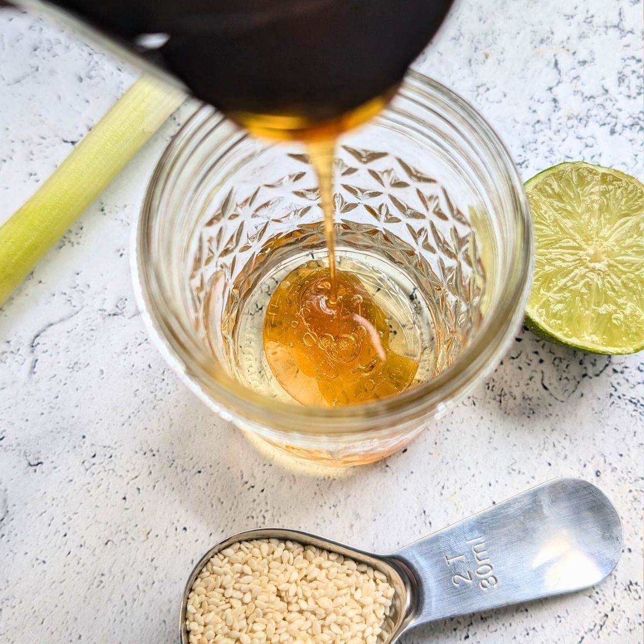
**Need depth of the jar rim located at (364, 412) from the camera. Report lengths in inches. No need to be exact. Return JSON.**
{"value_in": 7}

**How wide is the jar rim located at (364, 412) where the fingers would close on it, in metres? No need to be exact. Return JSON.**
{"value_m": 0.07}

